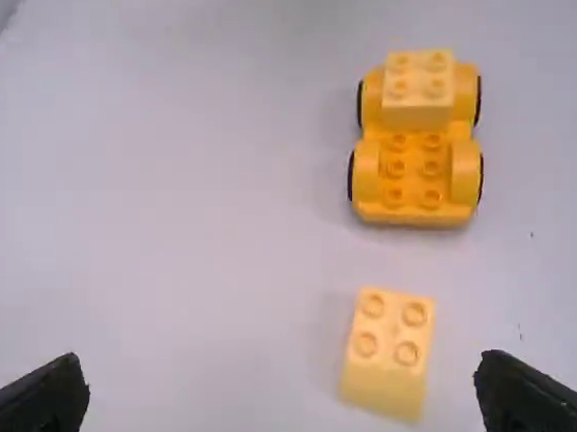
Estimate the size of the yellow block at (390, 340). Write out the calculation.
Physical size ≈ 5.0 cm
Endpoints: (378, 412), (399, 293)
Size in the image = sqrt((399 - 378)^2 + (412 - 293)^2) = 121 px
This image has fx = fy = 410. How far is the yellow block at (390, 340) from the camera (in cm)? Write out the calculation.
Distance = focal length * physical size / size in the image = 410 * 5.0 / 121 = 16.9 cm
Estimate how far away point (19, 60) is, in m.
0.36
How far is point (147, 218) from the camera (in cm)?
24.6
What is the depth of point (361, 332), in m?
0.17
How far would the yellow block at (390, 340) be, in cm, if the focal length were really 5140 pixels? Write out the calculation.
Distance = focal length * physical size / size in the image = 5140 * 5.0 / 121 = 212.4 cm
